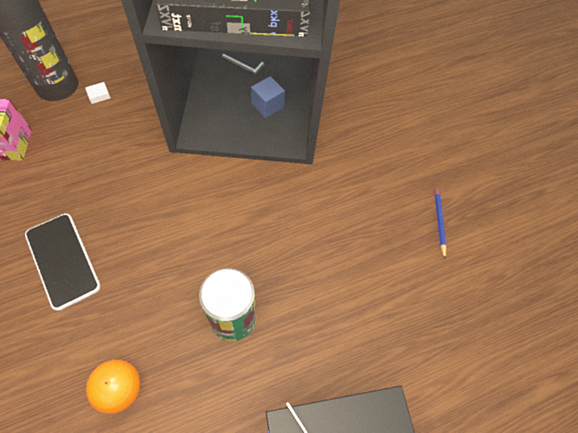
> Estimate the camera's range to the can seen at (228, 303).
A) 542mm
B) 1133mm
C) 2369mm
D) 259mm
A
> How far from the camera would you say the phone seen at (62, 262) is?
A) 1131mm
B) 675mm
B
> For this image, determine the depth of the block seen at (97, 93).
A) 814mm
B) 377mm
A
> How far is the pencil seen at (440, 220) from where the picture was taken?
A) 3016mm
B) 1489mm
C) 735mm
C
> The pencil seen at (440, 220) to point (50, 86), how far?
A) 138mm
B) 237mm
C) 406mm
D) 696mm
D
